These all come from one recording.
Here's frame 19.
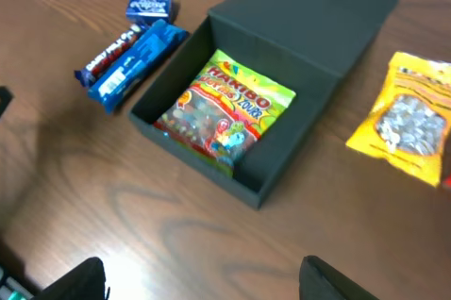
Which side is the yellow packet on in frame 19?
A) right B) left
A

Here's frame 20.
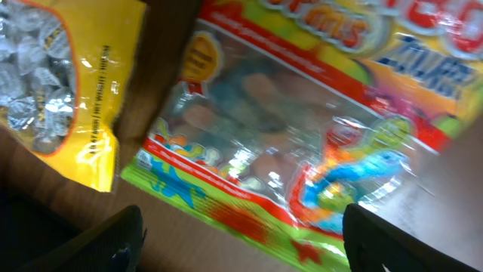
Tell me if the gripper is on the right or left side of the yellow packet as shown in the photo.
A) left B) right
B

